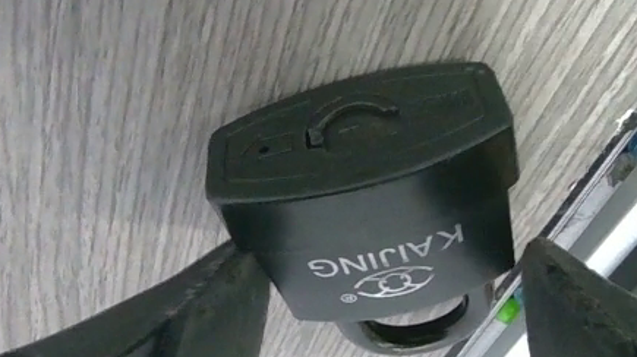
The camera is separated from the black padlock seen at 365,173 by 11 cm.
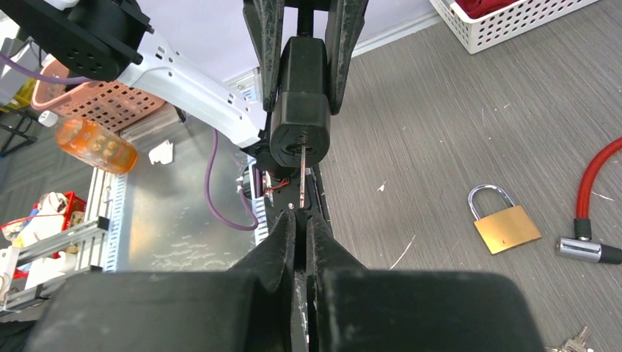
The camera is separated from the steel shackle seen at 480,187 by 48 cm.
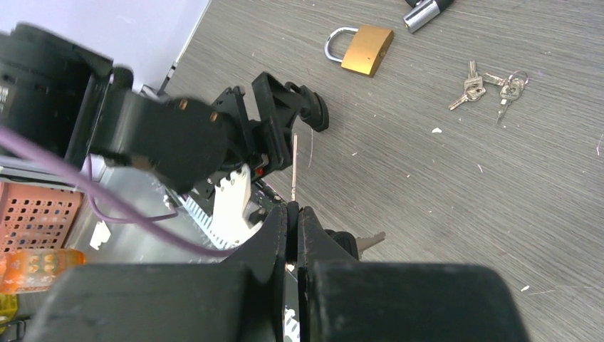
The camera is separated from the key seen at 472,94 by 35 cm.
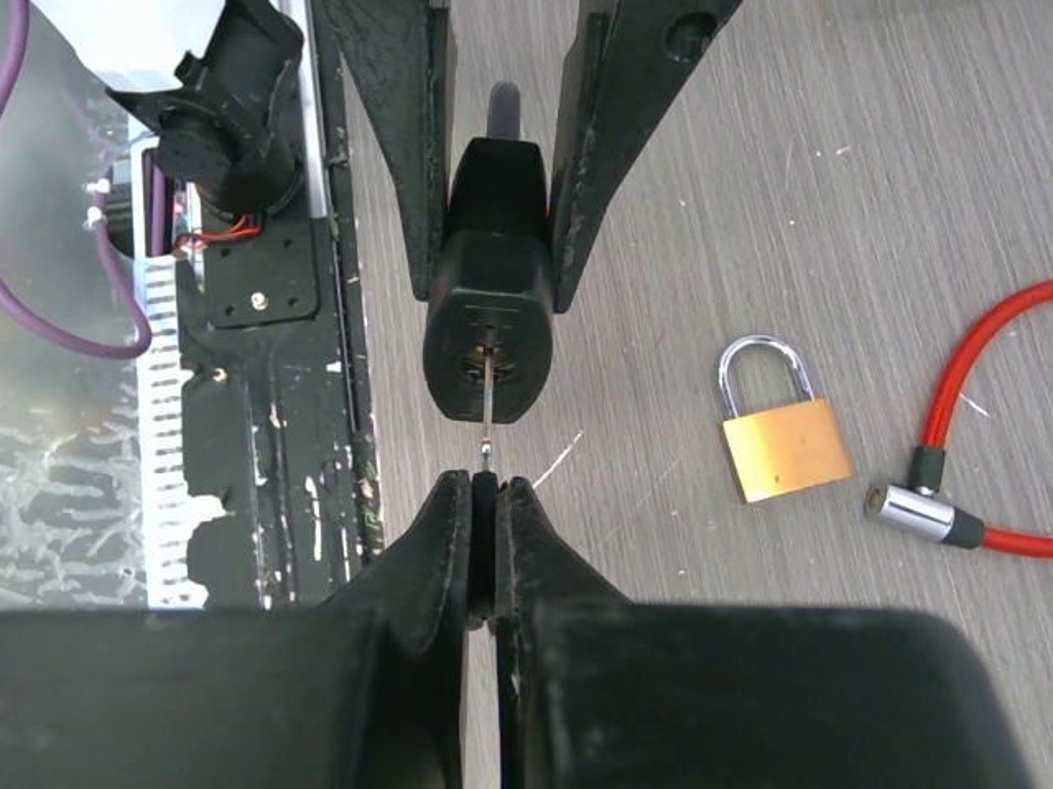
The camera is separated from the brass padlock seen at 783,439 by 42 cm.
